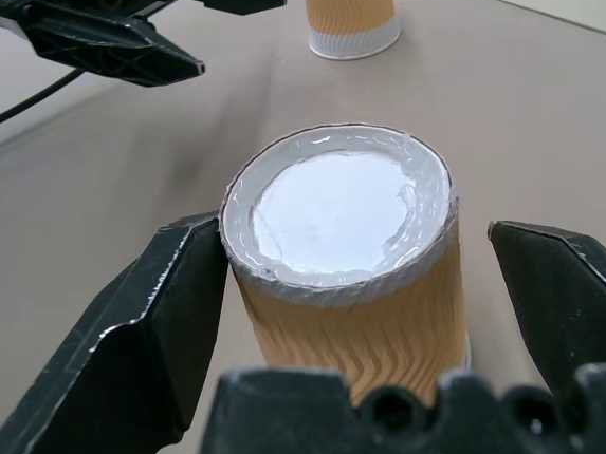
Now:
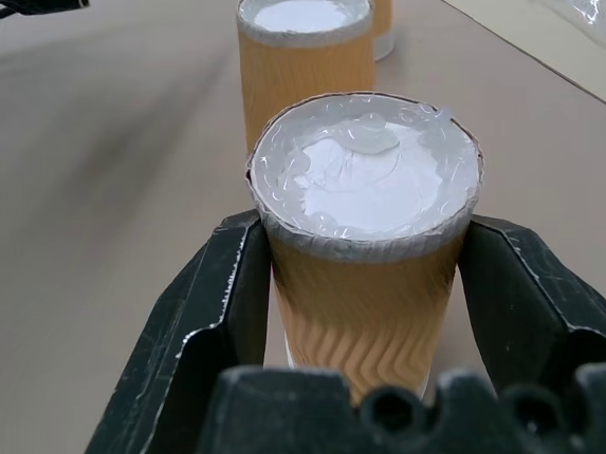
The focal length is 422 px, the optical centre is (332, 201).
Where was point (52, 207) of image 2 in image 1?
[176, 214]
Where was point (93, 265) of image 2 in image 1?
hidden
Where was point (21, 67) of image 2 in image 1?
[86, 108]
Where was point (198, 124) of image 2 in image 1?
[273, 120]
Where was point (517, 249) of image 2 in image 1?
on the gripper
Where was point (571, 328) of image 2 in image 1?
on the gripper
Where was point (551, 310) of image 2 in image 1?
on the gripper
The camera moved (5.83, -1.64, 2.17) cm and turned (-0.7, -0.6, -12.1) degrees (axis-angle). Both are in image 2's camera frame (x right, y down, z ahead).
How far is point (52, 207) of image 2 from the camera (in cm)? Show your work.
Same point in image 1: (176, 214)
Lens distortion: small
Corrected for the turn = (176, 214) rotated by (0.7, 0.6, 12.1) degrees = (182, 176)
Parallax in x = 182 - 52 = 130 px
Pixels from centre = 182 - 332 = -150 px
Depth = (focal length · move right - pixels from centre · move ahead) / parallax = (422 · 5.83 - (-150) · 2.17) / 130 = (2460.26 - (-325.5)) / 130 = 2785.76 / 130 = 21.4 cm
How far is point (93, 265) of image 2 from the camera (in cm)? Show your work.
Same point in image 1: hidden, so can't triangulate
Depth ≈ 18.4 cm
